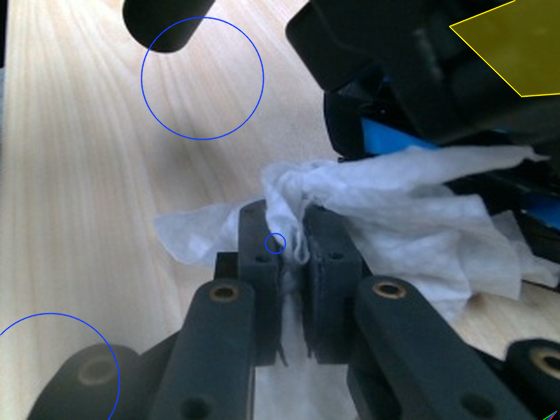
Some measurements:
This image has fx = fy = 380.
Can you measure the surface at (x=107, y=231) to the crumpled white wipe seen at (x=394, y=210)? 4 inches
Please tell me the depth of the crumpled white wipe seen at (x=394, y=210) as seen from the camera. 3 inches
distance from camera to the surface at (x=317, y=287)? 3 inches
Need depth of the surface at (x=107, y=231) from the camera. 5 inches
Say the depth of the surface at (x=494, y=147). 3 inches
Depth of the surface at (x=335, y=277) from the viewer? 3 inches
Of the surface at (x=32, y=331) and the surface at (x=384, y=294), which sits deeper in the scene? the surface at (x=32, y=331)
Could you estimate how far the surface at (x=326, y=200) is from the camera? 3 inches
